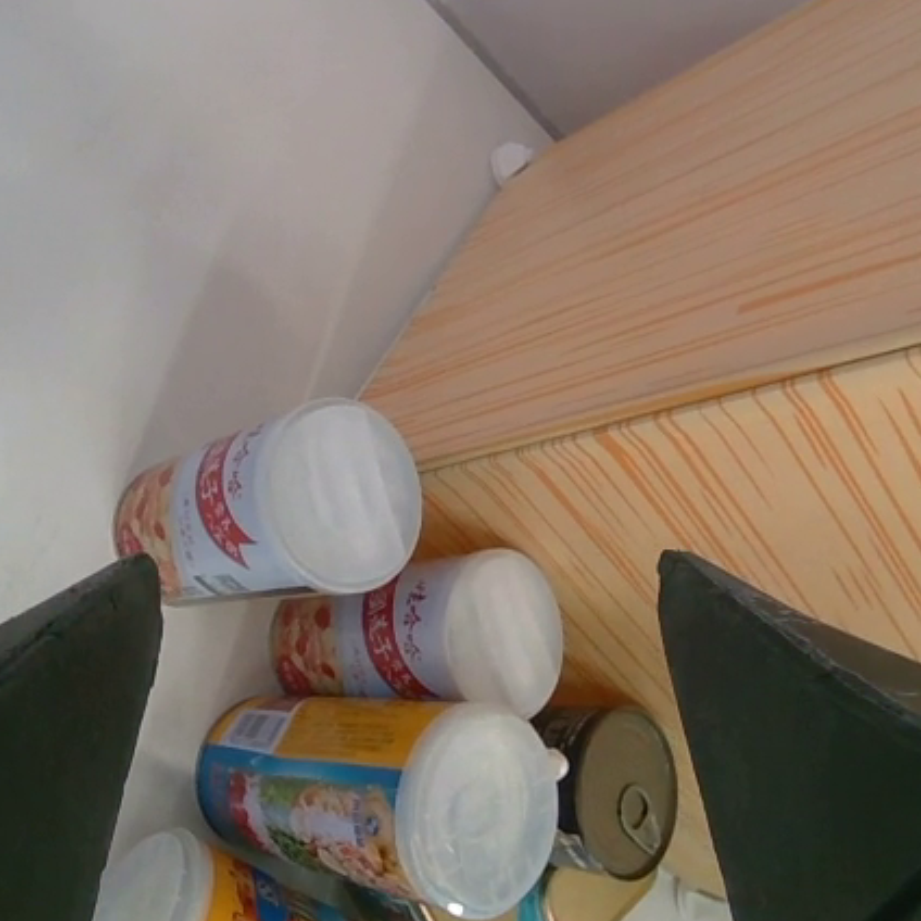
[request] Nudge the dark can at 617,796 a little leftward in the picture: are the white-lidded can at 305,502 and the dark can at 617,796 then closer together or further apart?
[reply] closer together
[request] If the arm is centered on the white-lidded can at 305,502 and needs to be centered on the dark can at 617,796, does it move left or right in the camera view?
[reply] right
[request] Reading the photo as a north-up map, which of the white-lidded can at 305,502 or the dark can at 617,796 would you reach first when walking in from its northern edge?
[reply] the white-lidded can
